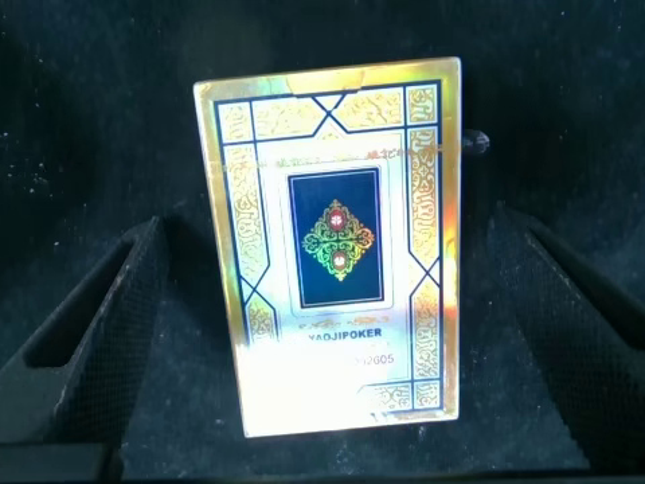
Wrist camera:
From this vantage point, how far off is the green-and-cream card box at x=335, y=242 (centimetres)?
10.1 centimetres from the camera.

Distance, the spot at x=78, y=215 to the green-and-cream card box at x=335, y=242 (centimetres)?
Roughly 6.8 centimetres.

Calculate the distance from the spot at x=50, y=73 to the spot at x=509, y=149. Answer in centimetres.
I get 11.7 centimetres.

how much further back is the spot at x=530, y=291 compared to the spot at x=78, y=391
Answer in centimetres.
3.5 centimetres more distance.

